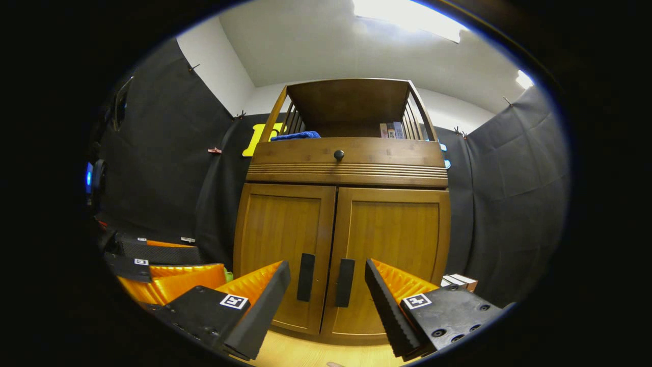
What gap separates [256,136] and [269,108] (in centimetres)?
99.5

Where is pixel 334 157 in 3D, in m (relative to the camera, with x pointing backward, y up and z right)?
(-0.396, 0.085, 0.017)

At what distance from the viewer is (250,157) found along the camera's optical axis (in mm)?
979

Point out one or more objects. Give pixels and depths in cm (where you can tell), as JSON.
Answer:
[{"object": "drawer knob", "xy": [338, 154], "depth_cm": 39.2}, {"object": "blue cloth", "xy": [295, 135]}]

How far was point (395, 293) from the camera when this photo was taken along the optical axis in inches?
3.00

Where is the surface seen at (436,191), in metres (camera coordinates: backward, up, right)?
(-0.326, -0.011, 0.260)

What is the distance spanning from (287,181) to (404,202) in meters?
0.294

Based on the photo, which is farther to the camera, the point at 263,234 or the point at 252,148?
the point at 252,148

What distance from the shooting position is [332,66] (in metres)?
1.637

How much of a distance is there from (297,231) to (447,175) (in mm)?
1071

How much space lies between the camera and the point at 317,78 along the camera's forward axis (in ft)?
6.184

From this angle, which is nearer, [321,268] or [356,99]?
[321,268]

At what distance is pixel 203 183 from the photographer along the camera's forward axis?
854mm

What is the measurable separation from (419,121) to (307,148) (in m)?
1.216

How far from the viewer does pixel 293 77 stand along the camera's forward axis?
1864 millimetres

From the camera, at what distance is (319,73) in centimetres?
177.9

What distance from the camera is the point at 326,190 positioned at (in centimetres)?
38.7

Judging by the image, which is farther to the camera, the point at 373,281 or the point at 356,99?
the point at 356,99
